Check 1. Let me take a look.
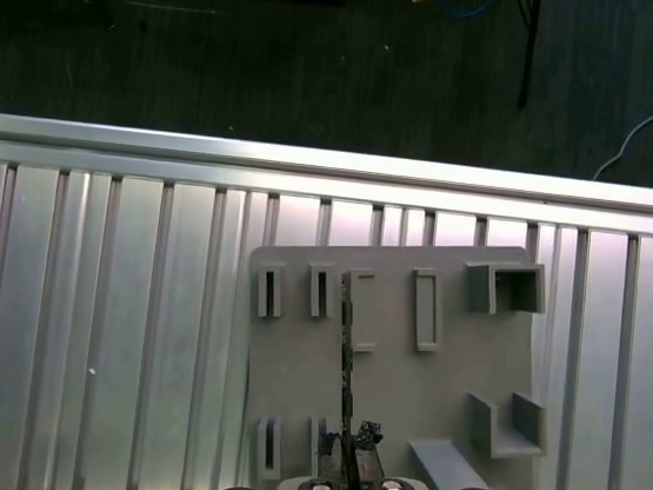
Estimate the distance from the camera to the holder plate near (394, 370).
That's 338 mm.
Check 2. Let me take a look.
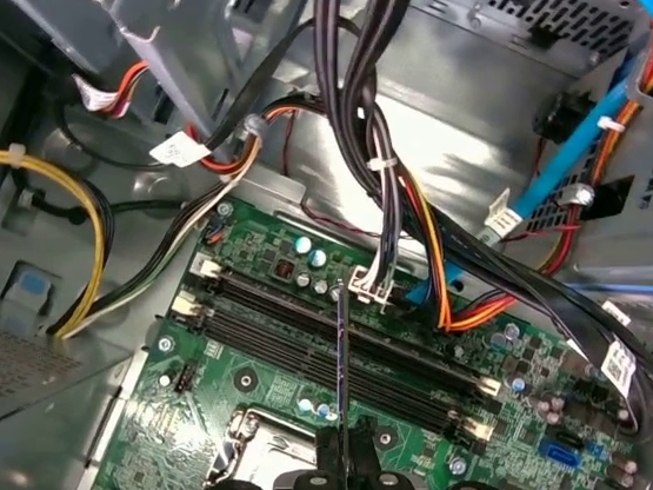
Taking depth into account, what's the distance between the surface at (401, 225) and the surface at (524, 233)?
53 mm
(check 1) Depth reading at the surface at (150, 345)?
Around 338 mm.
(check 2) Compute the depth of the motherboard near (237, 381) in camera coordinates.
Around 229 mm.
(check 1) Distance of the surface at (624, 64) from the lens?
That's 1234 mm.
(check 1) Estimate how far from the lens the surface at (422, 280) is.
Roughly 335 mm from the viewpoint.
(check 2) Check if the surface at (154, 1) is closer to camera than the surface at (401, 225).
yes
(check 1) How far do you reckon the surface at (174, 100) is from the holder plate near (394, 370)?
Approximately 1036 mm.
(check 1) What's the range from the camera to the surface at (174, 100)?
The camera is 1165 mm from the surface at (174, 100).
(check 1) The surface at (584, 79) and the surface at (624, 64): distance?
Straight line: 120 mm.
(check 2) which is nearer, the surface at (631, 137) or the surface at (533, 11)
The surface at (631, 137) is closer.
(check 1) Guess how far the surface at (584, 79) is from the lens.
Close to 1221 mm.
